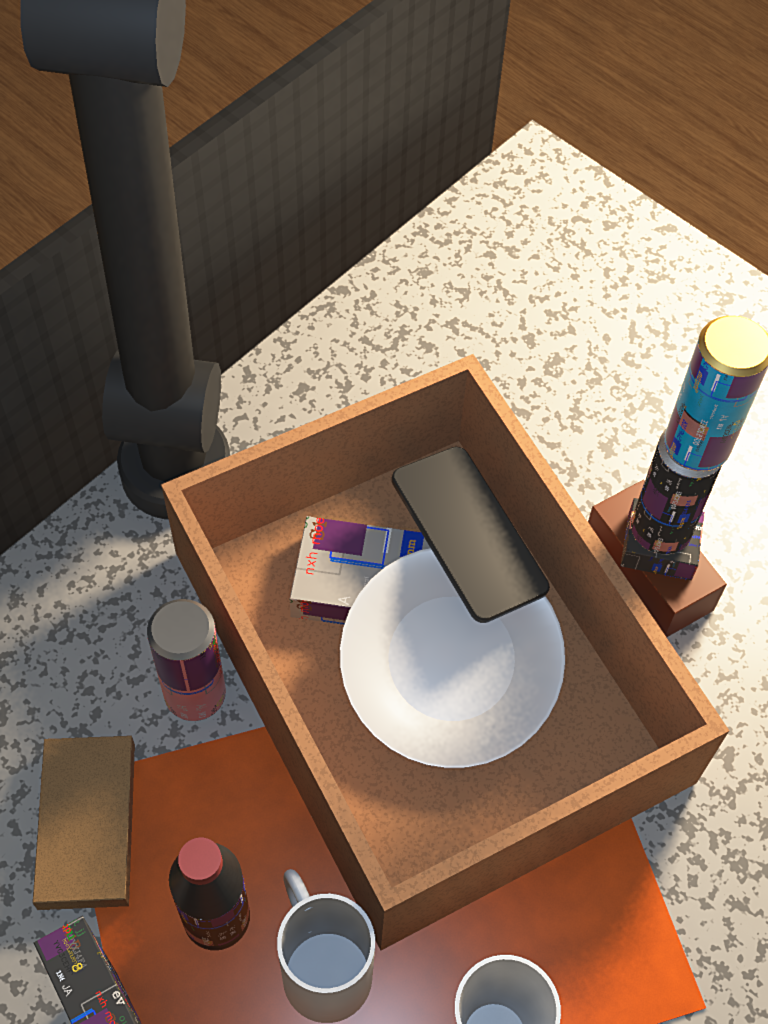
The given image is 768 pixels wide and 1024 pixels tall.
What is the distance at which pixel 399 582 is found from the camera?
1.241m

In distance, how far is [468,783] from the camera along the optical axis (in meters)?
1.211

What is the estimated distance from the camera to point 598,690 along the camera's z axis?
1.256 m

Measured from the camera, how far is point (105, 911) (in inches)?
45.42

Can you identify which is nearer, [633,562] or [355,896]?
[355,896]

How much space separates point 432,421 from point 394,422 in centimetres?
4.8

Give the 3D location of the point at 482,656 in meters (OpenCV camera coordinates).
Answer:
(0.084, 0.123, 1.232)

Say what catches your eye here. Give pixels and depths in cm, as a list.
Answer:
- can (717, 392): 103.0 cm
- box (85, 823): 116.6 cm

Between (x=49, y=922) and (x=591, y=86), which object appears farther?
(x=591, y=86)

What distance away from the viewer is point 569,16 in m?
2.786

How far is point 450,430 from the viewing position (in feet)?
4.450

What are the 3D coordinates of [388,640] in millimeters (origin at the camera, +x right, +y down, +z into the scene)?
(4, 109, 1235)

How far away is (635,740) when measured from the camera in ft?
4.048

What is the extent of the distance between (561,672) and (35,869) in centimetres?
45.4

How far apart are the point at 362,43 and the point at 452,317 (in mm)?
279

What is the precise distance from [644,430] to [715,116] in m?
1.464

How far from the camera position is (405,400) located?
50.05 inches

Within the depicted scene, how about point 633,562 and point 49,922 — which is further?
point 633,562
